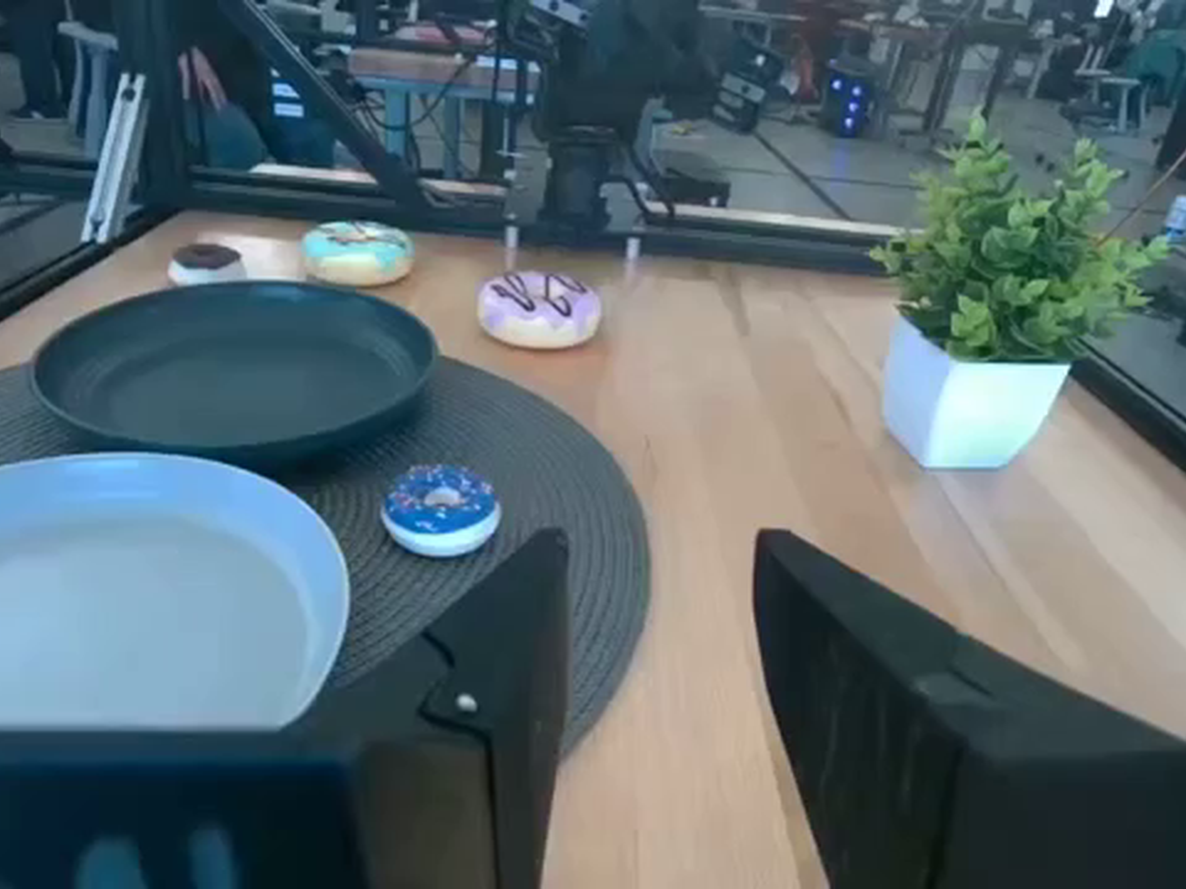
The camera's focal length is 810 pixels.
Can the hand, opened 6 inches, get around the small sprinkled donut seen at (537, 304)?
Yes
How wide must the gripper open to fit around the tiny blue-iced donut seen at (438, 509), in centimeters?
4.8 centimeters
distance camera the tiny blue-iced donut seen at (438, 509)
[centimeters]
33.3 centimeters
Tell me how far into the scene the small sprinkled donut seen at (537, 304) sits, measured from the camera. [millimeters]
523 millimeters
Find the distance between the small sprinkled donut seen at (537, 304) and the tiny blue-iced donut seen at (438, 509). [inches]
8.9 inches
